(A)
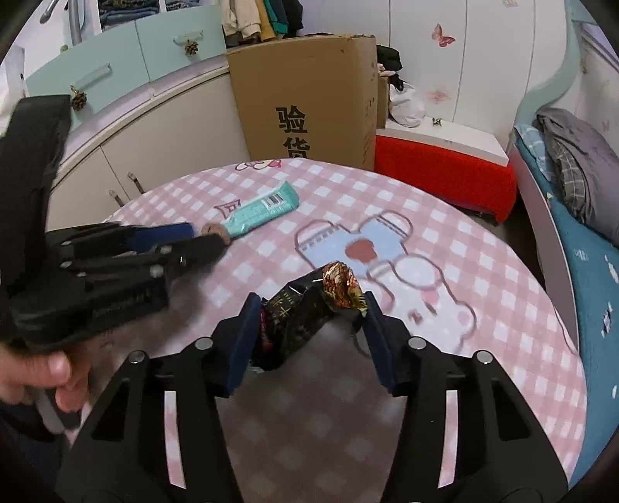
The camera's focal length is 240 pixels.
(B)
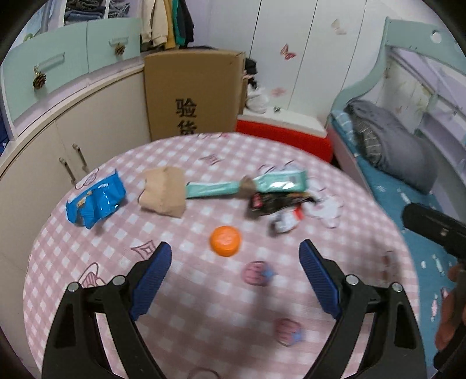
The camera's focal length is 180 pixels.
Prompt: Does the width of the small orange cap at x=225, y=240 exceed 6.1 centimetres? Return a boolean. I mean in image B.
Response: False

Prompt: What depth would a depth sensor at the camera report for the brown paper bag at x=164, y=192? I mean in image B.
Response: About 18.4 centimetres.

